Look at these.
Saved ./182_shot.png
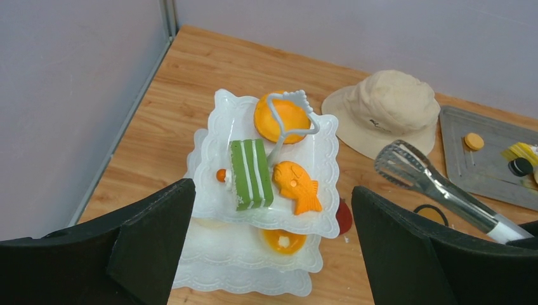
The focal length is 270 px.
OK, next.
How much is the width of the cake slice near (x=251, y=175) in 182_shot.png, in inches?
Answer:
1.3 inches
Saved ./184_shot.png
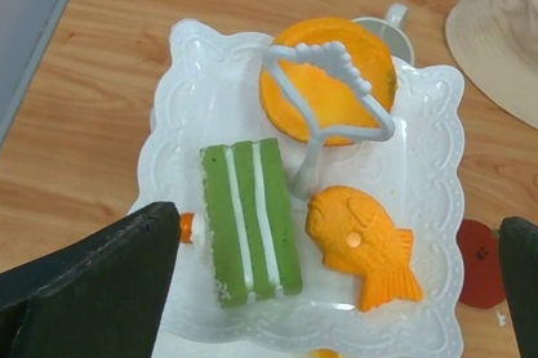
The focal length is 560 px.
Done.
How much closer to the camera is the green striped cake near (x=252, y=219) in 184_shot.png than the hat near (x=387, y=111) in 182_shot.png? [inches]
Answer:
13.7 inches
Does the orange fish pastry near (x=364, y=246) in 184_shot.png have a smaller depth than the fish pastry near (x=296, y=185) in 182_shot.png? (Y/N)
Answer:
Y
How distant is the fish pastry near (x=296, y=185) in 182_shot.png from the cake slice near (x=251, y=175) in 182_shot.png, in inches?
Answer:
2.0 inches
